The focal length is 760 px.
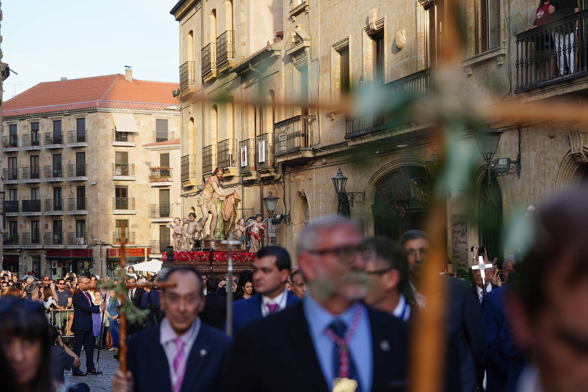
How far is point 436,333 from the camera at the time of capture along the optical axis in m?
0.85

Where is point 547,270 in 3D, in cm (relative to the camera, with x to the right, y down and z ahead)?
(22, 6, 65)

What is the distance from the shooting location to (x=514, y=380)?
3550 millimetres

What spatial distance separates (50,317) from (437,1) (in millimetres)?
16707

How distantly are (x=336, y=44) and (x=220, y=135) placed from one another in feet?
2.53

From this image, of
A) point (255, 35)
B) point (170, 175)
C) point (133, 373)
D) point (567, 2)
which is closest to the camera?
point (567, 2)

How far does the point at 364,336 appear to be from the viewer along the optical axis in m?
2.32

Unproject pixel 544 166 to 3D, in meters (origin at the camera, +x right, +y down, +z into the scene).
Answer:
(1.49, -0.17, 4.56)

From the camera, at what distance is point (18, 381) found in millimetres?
2749

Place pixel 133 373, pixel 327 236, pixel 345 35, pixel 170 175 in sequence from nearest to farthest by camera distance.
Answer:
pixel 345 35 → pixel 327 236 → pixel 133 373 → pixel 170 175

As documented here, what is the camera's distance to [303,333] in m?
2.24

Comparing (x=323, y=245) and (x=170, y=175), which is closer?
(x=323, y=245)

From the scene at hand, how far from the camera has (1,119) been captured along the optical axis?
2897 cm

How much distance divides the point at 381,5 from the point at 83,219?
5843cm

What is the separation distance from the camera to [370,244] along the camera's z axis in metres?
2.03

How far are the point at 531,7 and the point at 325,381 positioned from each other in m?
1.36

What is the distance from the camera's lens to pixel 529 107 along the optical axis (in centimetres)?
100

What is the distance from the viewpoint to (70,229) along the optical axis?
58.4 meters

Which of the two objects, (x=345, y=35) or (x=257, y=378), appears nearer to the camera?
(x=345, y=35)

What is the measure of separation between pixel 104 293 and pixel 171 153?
40162 mm

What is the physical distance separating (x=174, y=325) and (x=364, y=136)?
2.79 meters

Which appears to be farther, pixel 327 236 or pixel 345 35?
pixel 327 236

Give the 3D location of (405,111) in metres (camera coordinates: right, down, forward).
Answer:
(0.15, -0.12, 1.05)
